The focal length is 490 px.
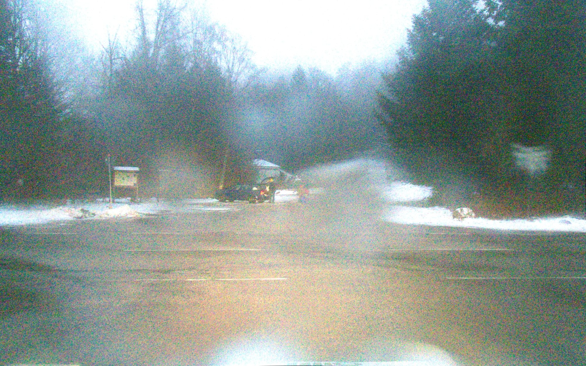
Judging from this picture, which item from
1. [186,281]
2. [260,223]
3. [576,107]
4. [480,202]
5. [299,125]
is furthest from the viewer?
[299,125]

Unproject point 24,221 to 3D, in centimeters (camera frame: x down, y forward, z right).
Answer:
(144, 1792, -995)

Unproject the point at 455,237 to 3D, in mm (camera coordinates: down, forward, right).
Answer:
(1535, 13826, 4432)

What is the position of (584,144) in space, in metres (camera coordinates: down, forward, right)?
(-2.10, 30.49, 17.70)

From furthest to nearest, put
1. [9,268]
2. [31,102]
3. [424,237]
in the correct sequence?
[31,102], [424,237], [9,268]

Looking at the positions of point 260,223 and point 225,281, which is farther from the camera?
point 260,223

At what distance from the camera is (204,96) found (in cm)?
3460

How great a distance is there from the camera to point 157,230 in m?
15.0

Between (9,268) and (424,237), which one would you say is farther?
(424,237)

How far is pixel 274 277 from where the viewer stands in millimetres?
7852

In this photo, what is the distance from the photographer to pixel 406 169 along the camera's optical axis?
37.4 m

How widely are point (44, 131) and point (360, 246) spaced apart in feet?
68.8

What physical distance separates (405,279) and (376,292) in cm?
119

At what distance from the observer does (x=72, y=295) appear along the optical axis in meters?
6.59

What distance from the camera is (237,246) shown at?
1118cm

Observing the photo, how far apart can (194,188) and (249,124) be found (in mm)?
6968

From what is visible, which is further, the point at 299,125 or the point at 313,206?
the point at 299,125

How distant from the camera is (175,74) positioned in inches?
1454

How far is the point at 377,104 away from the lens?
38638mm

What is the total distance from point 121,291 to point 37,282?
5.25ft

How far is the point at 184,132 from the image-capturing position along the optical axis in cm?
3751

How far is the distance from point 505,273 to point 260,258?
4.48 metres

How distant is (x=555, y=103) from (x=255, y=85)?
22.6 meters
